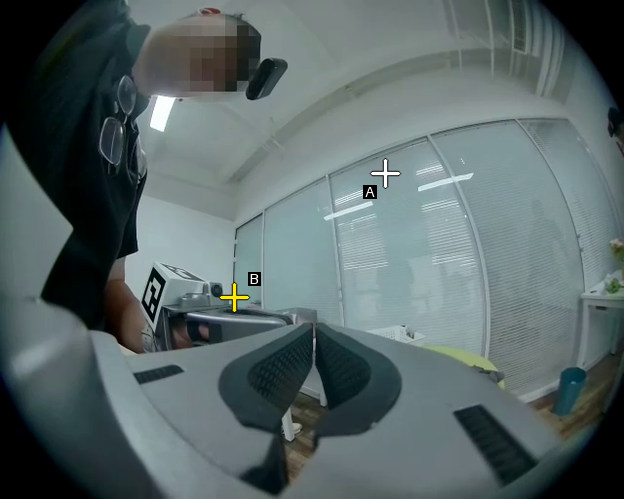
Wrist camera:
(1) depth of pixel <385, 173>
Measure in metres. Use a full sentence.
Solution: Pixel <385, 173> lies at roughly 1.20 meters from the camera.
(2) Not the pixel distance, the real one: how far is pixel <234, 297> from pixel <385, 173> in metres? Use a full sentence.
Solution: The distance of pixel <234, 297> from pixel <385, 173> is about 2.91 meters.
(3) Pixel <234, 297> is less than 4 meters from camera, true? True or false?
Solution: True.
